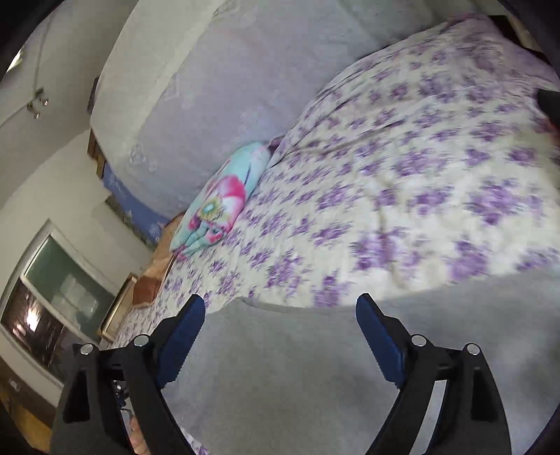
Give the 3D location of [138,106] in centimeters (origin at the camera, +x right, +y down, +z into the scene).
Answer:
(-72.1, -66.5, 74.9)

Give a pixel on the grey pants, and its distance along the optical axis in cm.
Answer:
(297, 378), 18.3 cm

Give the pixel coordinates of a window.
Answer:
(59, 308)

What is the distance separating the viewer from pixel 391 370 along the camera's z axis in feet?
0.213

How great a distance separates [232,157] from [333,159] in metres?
0.476

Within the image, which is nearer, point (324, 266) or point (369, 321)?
point (369, 321)

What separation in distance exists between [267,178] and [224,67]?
478mm

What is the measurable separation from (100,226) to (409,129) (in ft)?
7.223

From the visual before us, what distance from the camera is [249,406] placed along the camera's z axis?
186 mm

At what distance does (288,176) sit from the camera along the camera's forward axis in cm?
64.0

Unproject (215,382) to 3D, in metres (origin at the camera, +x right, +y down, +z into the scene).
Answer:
(-0.093, 0.203, 0.245)

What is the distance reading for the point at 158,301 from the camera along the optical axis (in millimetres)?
717

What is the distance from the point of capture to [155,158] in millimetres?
952

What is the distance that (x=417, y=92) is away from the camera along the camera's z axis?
13.53 inches

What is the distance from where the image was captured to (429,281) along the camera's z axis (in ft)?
0.536

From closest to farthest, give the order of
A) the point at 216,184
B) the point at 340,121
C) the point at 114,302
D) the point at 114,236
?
the point at 340,121
the point at 216,184
the point at 114,302
the point at 114,236

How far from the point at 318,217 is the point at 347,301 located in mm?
185

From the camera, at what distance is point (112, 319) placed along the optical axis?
128.2 cm

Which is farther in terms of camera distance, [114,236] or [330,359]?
[114,236]
